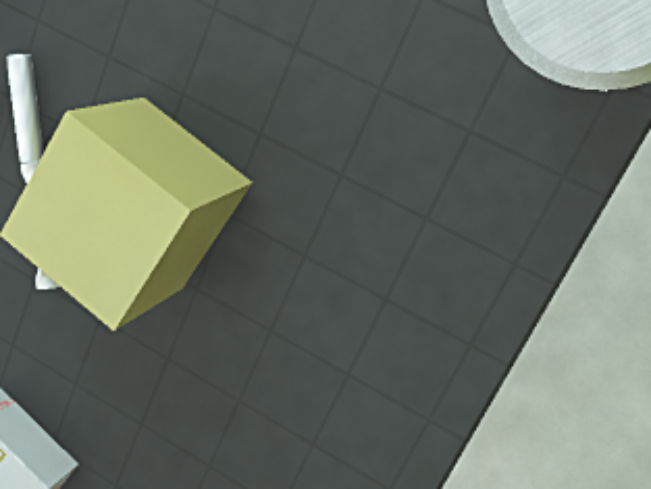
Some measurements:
The distance from the camera to pixel 629,225 is 110.1 cm.
The camera sees pixel 310,400 at a depth of 39.6 cm.
The distance separating pixel 310,400 and pixel 84,163 is roughly 14.1 cm.
From the lens, pixel 84,163 is about 33.4 cm away.
